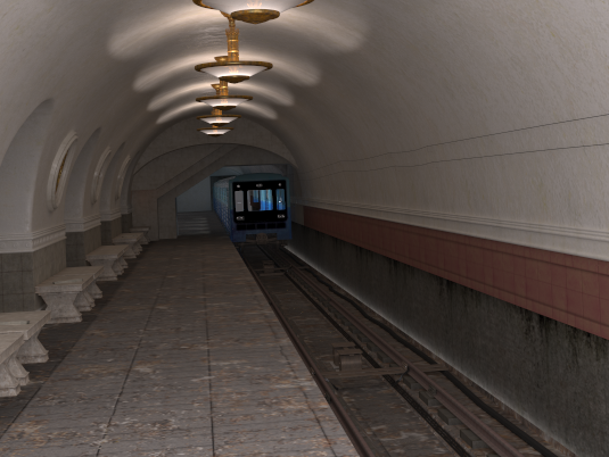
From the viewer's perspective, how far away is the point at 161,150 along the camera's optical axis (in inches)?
1257

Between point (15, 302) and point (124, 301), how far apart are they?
2570 millimetres

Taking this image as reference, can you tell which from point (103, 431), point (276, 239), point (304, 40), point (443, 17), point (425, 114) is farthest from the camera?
point (276, 239)

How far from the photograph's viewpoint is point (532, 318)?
10.8 m

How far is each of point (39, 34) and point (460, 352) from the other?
746cm

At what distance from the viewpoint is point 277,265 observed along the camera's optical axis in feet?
114

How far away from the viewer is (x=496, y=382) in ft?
40.3

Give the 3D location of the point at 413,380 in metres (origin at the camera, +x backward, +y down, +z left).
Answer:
(-13.42, 2.01, -1.45)

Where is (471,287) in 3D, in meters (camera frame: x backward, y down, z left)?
(-12.83, 0.74, -2.13)

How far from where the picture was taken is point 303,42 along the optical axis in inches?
585

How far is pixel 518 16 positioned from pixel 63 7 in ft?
13.3

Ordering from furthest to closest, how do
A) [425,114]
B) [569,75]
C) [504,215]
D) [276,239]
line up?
[276,239], [425,114], [504,215], [569,75]

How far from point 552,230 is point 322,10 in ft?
14.0

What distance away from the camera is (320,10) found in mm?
12258

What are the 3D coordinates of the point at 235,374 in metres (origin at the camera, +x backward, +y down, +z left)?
(-9.39, 1.34, 0.63)

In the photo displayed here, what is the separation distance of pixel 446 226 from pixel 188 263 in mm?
10370

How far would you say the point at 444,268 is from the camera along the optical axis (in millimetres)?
14243

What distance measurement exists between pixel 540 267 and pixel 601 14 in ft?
12.3

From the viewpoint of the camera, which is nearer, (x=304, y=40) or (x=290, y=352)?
(x=290, y=352)

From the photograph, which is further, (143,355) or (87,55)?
(87,55)

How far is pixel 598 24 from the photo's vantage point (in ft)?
23.3

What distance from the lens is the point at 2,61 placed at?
29.0 ft

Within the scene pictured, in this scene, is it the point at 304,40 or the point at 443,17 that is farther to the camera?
the point at 304,40
